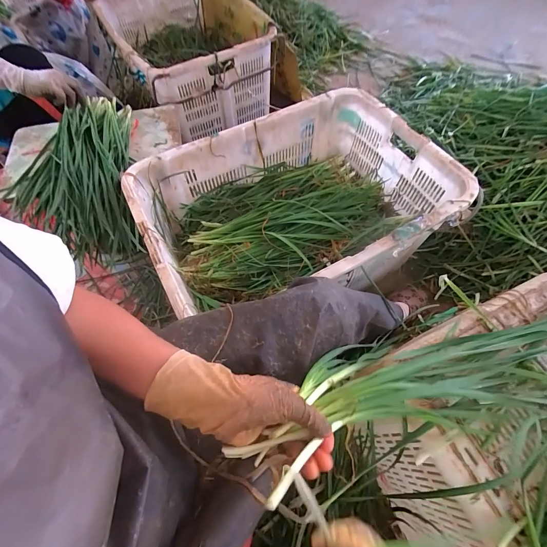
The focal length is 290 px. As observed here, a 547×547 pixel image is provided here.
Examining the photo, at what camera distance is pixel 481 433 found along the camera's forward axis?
0.390 meters

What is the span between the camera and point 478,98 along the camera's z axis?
1045mm

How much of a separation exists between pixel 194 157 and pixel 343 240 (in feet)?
1.351

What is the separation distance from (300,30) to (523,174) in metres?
1.271

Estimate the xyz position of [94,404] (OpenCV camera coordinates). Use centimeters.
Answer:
(-14.9, 10.9, 24.0)

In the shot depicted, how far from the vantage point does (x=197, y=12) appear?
116.1 cm

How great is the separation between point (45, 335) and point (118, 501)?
6.20 inches

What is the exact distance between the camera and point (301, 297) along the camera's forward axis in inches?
15.32

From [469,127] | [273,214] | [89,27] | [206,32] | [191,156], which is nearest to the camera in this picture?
[191,156]

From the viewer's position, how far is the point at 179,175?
27.62 inches

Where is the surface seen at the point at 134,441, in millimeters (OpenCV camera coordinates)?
(-132, 160, 275)

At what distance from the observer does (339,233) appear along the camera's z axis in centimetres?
71.8

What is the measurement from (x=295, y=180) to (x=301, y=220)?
0.670 ft

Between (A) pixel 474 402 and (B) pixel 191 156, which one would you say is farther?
(B) pixel 191 156

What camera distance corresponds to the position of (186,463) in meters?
0.355

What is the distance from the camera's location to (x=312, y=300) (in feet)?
1.255

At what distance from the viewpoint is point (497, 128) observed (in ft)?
2.945

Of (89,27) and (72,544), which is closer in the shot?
(72,544)

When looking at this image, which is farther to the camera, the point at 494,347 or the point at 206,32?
the point at 206,32

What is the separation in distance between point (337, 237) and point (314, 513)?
56.3 centimetres

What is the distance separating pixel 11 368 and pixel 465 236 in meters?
1.053

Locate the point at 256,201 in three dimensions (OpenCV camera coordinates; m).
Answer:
(-0.047, -0.203, 0.820)

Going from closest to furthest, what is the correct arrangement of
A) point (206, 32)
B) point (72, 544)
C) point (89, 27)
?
point (72, 544) → point (89, 27) → point (206, 32)
